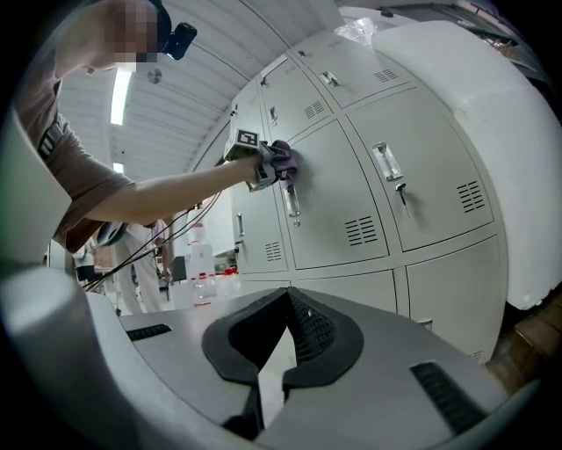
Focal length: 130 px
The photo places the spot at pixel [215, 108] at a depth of 162 cm.
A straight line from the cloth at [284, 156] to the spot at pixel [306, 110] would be 23 cm long.
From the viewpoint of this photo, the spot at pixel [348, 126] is 31 cm away.
